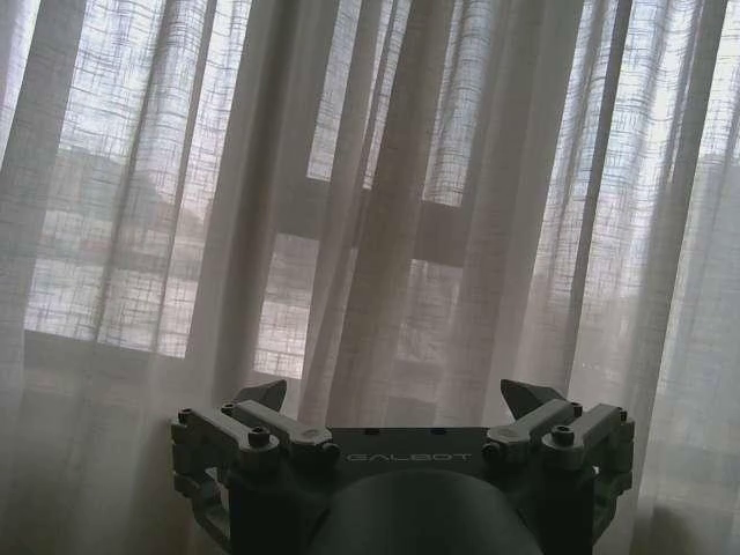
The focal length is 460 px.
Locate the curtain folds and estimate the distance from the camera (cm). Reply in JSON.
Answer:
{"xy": [382, 231], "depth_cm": 81.5}

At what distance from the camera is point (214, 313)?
0.861 meters

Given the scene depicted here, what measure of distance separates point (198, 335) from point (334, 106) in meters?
0.500

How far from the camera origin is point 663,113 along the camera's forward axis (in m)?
0.861

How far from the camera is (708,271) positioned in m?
0.879

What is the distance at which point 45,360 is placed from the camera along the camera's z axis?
807 millimetres

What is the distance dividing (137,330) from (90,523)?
1.095 ft

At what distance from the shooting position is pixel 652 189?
2.822 ft

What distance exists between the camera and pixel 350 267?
80.7 cm

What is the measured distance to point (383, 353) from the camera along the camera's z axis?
82.2 centimetres

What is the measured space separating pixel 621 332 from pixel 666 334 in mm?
109

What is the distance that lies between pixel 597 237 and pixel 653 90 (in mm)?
299

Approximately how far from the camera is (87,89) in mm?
810

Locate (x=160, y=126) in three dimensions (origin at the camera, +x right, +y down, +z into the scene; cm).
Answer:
(-36.5, -27.4, 78.6)

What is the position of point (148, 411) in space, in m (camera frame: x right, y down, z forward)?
(-0.399, 0.226, 0.817)
